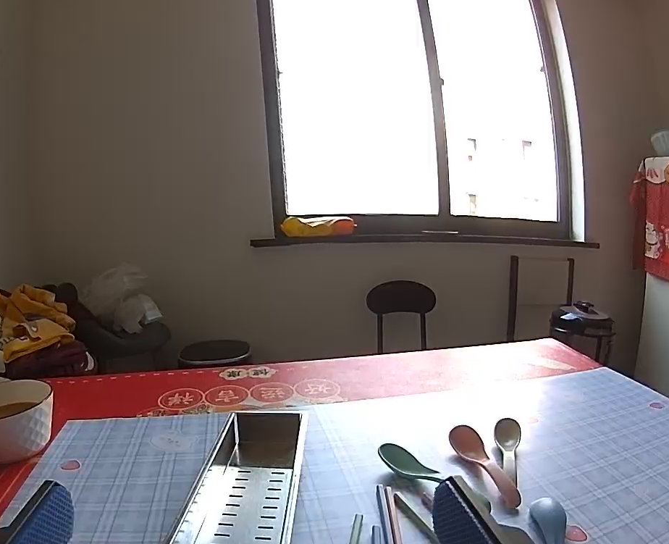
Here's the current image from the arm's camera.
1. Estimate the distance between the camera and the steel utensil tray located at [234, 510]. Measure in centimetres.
It's roughly 37.6 cm from the lens.
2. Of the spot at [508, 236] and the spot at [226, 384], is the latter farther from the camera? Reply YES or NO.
NO.
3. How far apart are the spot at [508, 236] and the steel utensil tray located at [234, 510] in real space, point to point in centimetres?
They're about 165.1 cm apart.
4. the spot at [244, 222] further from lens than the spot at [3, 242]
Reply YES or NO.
YES.
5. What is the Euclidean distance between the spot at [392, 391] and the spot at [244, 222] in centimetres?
~96.5 cm
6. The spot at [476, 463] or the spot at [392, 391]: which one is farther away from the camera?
The spot at [392, 391] lies farther out.
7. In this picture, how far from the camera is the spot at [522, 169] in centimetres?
That's 190.7 cm.
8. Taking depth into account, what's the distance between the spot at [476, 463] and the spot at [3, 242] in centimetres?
About 133.9 cm.
